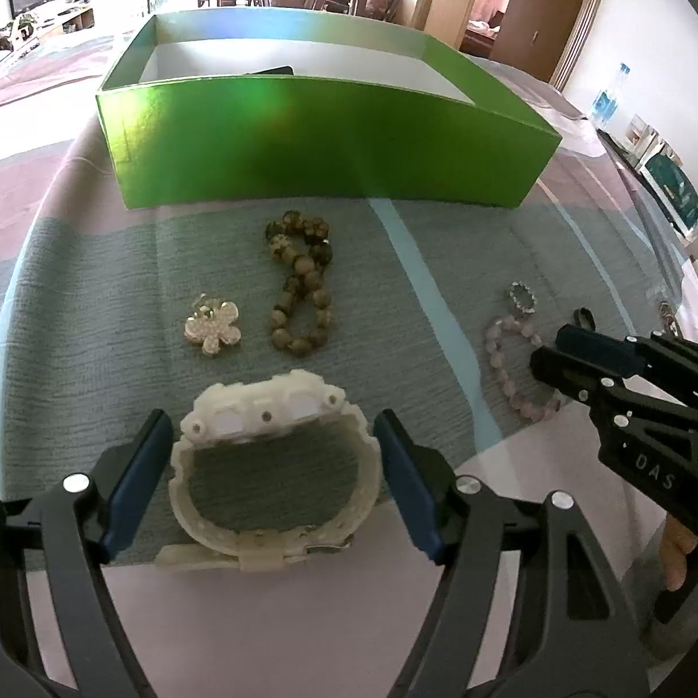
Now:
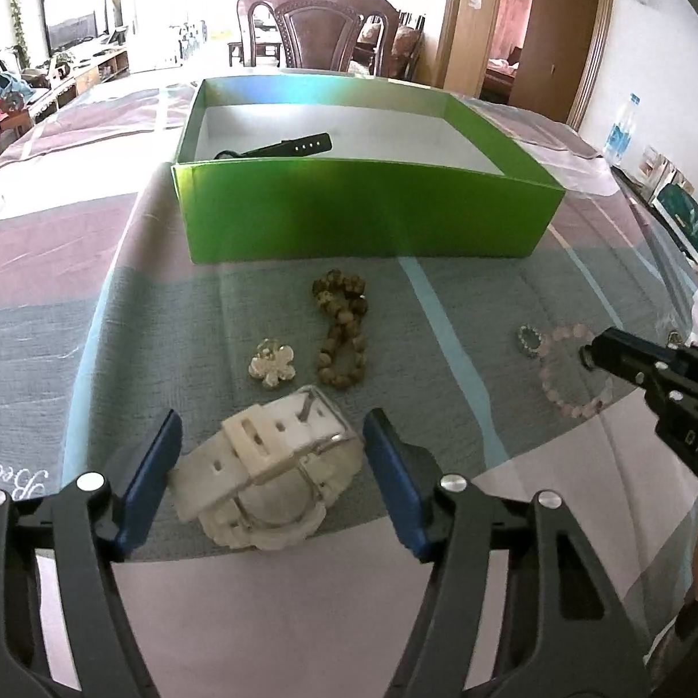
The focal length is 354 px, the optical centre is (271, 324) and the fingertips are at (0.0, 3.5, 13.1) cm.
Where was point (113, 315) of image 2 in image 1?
[29, 275]
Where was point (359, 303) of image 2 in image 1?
[321, 249]
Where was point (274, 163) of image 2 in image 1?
[218, 82]
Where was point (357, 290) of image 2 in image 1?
[319, 234]
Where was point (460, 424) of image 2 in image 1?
[445, 398]
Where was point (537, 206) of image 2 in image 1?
[528, 151]
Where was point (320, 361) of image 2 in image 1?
[273, 320]
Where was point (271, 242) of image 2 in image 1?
[218, 180]
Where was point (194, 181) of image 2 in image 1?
[122, 109]
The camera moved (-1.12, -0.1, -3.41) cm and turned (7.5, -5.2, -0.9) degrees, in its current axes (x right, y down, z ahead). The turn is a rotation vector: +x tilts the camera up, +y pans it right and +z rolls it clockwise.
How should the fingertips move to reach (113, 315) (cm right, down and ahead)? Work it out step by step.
Match in image 1: (29, 275)
Lens distortion: too large to triangulate
Estimated depth ≈ 17.6 cm
Right of the camera ≈ -8.4 cm
Down from the camera ≈ -0.5 cm
Offset = (right, down, depth) - fingertips = (-8.4, -0.5, 17.6) - (0.0, 3.5, 13.1) = (-8.4, -4.0, 4.5) cm
Between the fingers? no
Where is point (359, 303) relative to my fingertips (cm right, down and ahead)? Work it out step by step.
Match in image 1: (321, 249)
Lens distortion: small
Without the rotation = (321, 249) rotated by (-7.5, 5.2, 0.9) degrees = (354, 297)
Disparity in y = 297 - 303 = -6 px, too small to triangulate
Estimated depth ≈ 19.7 cm
Right of the camera = (x - centre x) * depth / focal length = (359 - 271) * 19.7 / 354 = 4.9 cm
Down from the camera = (y - centre y) * depth / focal length = (303 - 324) * 19.7 / 354 = -1.2 cm
Offset = (right, down, depth) - fingertips = (4.9, -1.2, 19.7) - (0.0, 3.5, 13.1) = (4.9, -4.7, 6.6) cm
Between the fingers? no
